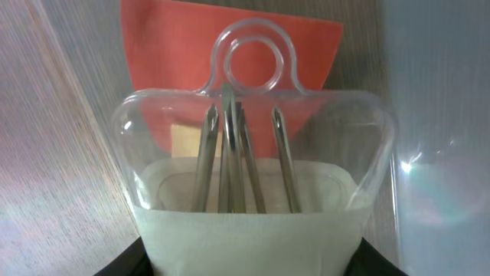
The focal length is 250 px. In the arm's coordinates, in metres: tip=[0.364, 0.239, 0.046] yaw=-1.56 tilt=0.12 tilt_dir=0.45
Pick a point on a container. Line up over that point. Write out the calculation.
Container: pixel (278, 242)
Going straight down, the gripper lands at: (247, 166)
Error right in the image ≈ 0.010 m
Error up in the image ≈ 0.021 m (measured parallel to the ground, though from here the point appears below the landing spot)
Image right, in the arm's axes = (cos(yaw), sin(yaw)) = (cos(-1.56), sin(-1.56)) = (0.011, -1.000)
Image up, in the arm's axes = (-sin(yaw), cos(yaw)) = (1.000, 0.011)
Move = error right × image right + error up × image up = 0.010 × (0.011, -1.000) + 0.021 × (1.000, 0.011) = (0.021, -0.010) m
New position = tip + move = (0.364, 0.239) + (0.021, -0.010) = (0.385, 0.229) m
Length of the move = √(0.021² + (-0.010)²) = 0.023 m
Already lined up (within 0.02 m)? 0.023 ≥ 0.02, so no
